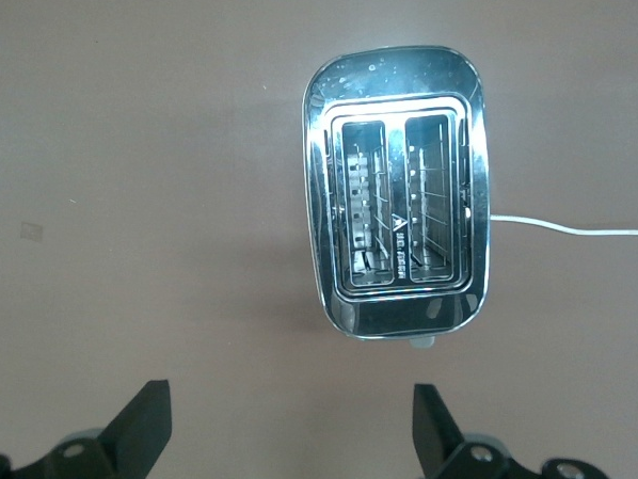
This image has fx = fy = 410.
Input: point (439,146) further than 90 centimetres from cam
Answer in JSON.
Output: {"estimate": false}
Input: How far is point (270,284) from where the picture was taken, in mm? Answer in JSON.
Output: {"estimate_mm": 552}
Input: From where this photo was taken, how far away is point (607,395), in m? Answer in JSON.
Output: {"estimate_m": 0.561}
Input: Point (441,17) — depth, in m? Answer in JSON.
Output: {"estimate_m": 0.493}
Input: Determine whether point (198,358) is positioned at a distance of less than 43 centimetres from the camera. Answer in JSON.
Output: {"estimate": false}
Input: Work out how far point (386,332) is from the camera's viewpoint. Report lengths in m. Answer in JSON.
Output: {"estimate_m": 0.365}
